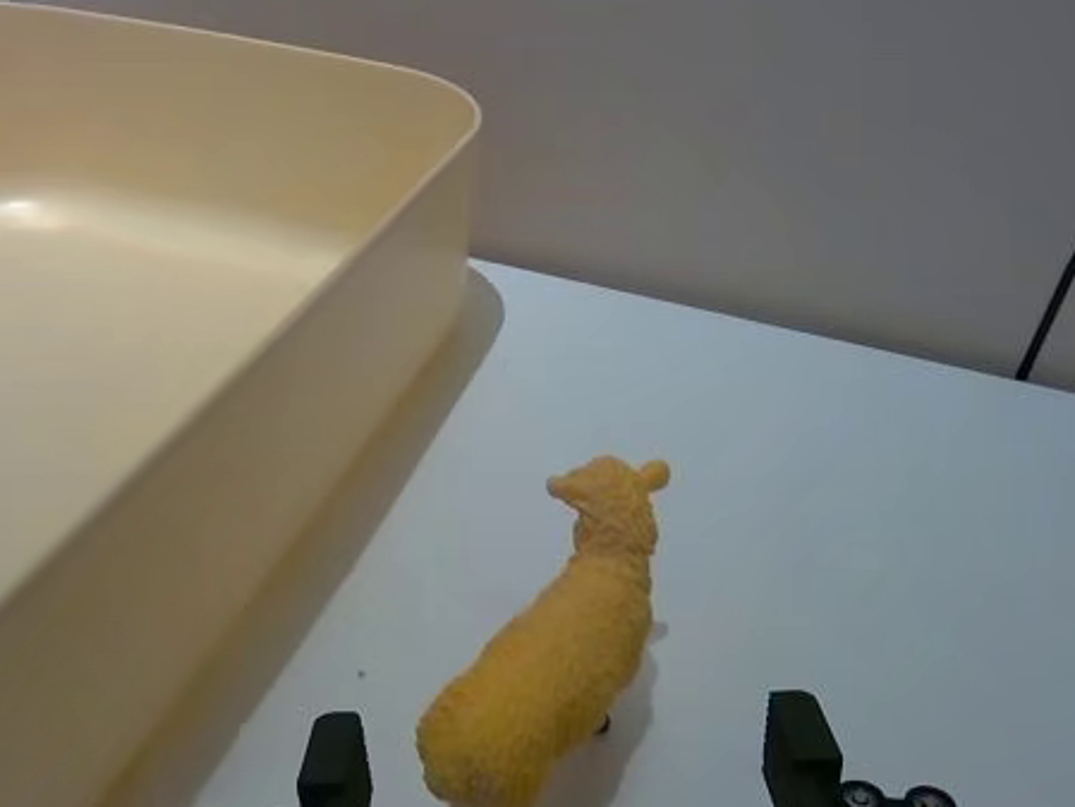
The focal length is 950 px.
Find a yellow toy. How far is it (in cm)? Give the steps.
Pixel: (542, 662)
Edges: (487, 644), (609, 711)
Size in the image = √((609 − 487)² + (711 − 644)²) = 139 px
Real size ≈ 2.8 cm
Depth = focal length × real size ÷ size in the image = 950 × 2.8 ÷ 139 = 19.1 cm
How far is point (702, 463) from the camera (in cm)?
32.0
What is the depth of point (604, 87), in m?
0.36
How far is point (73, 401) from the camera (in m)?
0.32
